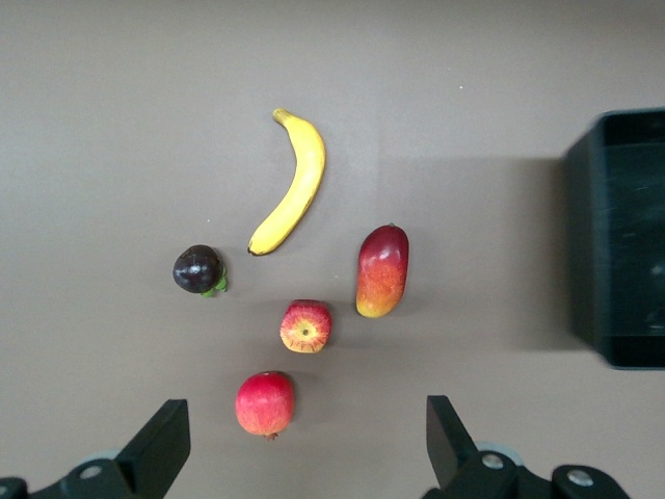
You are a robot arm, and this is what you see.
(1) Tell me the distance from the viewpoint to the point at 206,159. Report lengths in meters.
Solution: Maybe 0.535 meters.
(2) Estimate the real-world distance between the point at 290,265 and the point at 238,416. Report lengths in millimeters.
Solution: Just about 206 millimeters.
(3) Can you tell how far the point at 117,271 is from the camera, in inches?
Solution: The point at 117,271 sits about 21.8 inches away.
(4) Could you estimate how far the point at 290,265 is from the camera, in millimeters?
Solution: Approximately 550 millimeters.
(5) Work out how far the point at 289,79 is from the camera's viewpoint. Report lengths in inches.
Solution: Around 20.5 inches.
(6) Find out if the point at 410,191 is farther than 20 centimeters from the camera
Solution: Yes.
